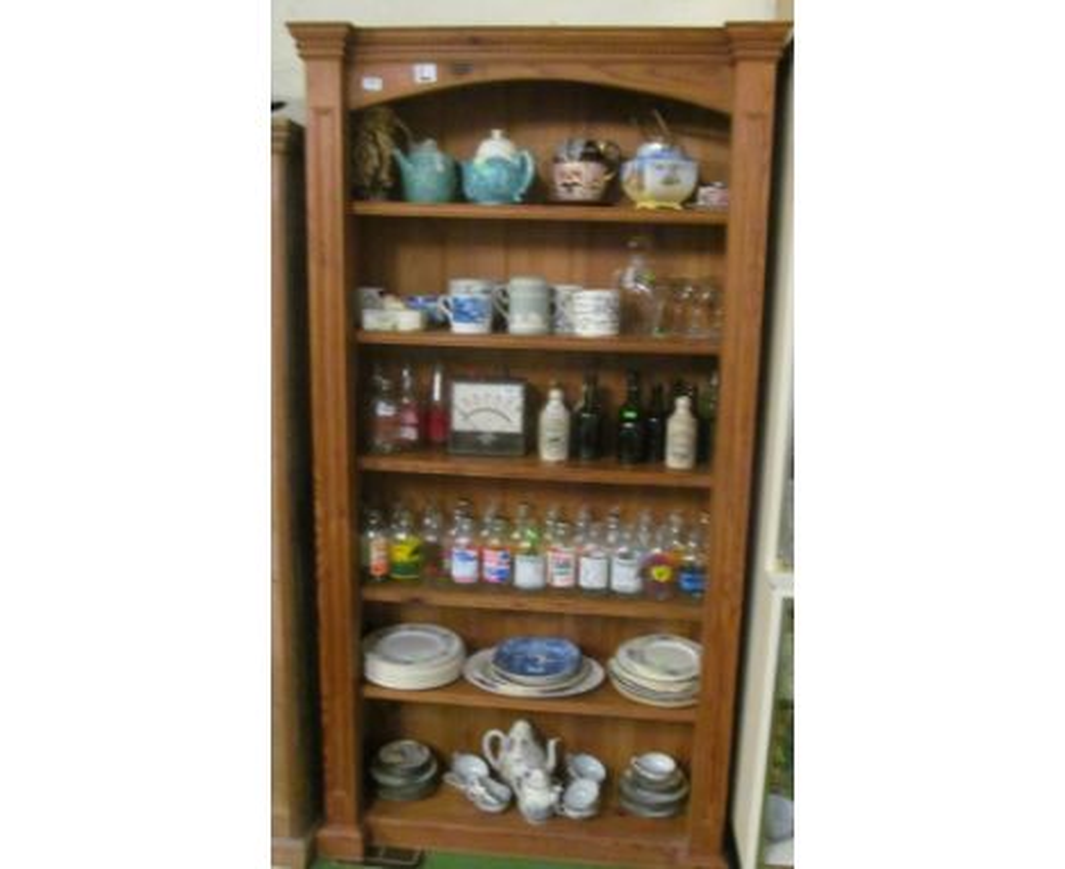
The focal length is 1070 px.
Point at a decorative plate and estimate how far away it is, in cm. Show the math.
Location: (413, 644)
Edges: (365, 644), (463, 647)
Span in pixels = √((463 − 365)² + (647 − 644)²) = 98 px
Actual span ≈ 26.4 cm
Distance from the camera = focal length × actual span ÷ span in pixels = 1070 × 26.4 ÷ 98 = 288.2 cm
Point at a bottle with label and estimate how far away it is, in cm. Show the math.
Location: (631, 424)
Edges: (631, 462), (633, 371)
Span in pixels = √((633 − 631)² + (462 − 371)²) = 91 px
Actual span ≈ 22.8 cm
Distance from the camera = focal length × actual span ÷ span in pixels = 1070 × 22.8 ÷ 91 = 268.1 cm
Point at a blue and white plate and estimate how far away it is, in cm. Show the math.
Location: (538, 658)
Edges: (492, 656), (581, 658)
Span in pixels = √((581 − 492)² + (658 − 656)²) = 89 px
Actual span ≈ 23.7 cm
Distance from the camera = focal length × actual span ÷ span in pixels = 1070 × 23.7 ÷ 89 = 284.9 cm
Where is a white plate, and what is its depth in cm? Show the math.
Location: (497, 685)
Edges: (463, 674), (601, 683)
Span in pixels = √((601 − 463)² + (683 − 674)²) = 138 px
Actual span ≈ 37.0 cm
Distance from the camera = focal length × actual span ÷ span in pixels = 1070 × 37.0 ÷ 138 = 286.9 cm
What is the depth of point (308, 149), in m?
2.509
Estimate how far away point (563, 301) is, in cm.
268.3
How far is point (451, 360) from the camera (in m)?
2.851
